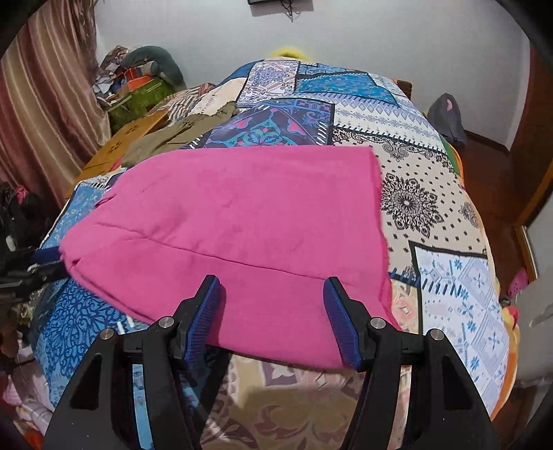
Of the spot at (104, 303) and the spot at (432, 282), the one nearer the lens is the spot at (104, 303).
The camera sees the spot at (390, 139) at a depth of 297 mm.
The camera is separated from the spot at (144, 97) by 1188 mm.
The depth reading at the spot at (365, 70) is 1084 mm.
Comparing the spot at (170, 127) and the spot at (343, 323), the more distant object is the spot at (170, 127).
